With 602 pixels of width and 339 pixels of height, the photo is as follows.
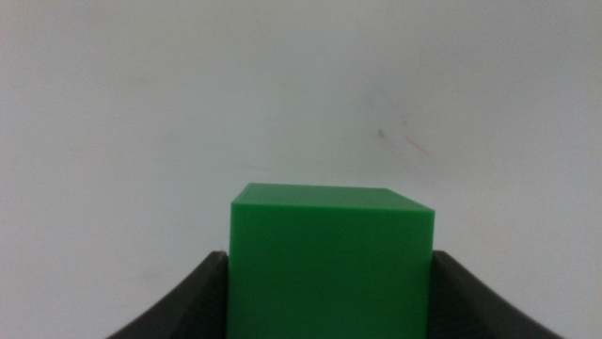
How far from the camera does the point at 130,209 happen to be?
0.694ft

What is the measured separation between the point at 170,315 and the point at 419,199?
0.530 ft

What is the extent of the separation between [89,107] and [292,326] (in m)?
0.157

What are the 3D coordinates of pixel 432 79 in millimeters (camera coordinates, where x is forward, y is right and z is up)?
(215, 66, 45)

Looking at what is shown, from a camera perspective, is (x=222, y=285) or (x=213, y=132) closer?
(x=222, y=285)

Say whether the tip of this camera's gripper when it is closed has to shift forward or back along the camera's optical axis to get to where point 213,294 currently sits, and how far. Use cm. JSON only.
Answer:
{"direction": "back", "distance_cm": 2.2}

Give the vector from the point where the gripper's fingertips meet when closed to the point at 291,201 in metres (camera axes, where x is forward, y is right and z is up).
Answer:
(0.003, -0.009, 0.022)

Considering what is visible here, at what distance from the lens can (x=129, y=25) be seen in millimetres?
211

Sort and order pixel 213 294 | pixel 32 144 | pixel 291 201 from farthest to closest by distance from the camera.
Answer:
pixel 32 144 > pixel 291 201 > pixel 213 294

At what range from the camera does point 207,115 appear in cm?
21.1

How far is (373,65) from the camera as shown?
21.2 cm

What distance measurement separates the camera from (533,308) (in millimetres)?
220

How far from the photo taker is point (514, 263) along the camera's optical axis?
220 mm

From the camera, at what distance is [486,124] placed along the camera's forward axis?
8.53 inches

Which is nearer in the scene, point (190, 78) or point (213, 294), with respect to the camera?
point (213, 294)

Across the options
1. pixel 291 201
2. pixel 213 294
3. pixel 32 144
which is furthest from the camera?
pixel 32 144

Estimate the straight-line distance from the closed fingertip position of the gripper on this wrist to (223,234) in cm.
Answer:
10.6

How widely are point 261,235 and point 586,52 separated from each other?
20.6 cm

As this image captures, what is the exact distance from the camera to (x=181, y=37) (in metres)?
0.209

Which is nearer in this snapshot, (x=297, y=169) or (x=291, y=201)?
(x=291, y=201)

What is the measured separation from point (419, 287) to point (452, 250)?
11.3 centimetres

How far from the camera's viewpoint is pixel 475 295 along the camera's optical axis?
9.2cm

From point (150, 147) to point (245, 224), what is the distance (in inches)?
4.61

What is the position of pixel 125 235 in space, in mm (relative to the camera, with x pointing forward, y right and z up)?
(212, -87, -33)

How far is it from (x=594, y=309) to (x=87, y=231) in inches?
10.36

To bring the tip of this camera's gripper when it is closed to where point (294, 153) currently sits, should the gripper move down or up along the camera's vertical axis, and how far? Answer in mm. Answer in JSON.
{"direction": "up", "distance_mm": 39}

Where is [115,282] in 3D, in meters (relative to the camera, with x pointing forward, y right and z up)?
(0.213, -0.092, -0.056)
